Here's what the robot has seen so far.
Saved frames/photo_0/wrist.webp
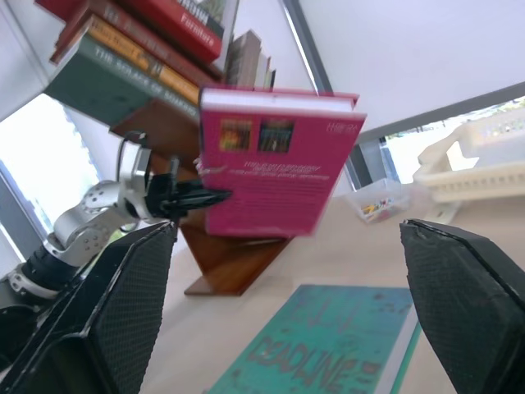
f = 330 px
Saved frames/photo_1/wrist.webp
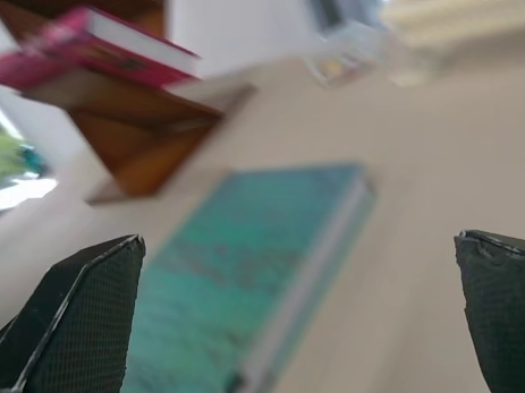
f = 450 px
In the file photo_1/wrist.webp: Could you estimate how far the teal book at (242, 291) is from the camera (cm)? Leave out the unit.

31.2

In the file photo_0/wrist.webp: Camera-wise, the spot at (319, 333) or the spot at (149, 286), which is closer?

spot at (149, 286)

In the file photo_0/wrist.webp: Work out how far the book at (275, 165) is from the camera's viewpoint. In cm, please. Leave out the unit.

38.2

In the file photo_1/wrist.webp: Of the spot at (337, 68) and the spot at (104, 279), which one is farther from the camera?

spot at (337, 68)

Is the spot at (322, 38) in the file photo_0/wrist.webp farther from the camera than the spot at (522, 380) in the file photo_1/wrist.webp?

Yes.

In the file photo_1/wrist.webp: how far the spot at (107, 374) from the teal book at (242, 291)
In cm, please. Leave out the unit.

23.8

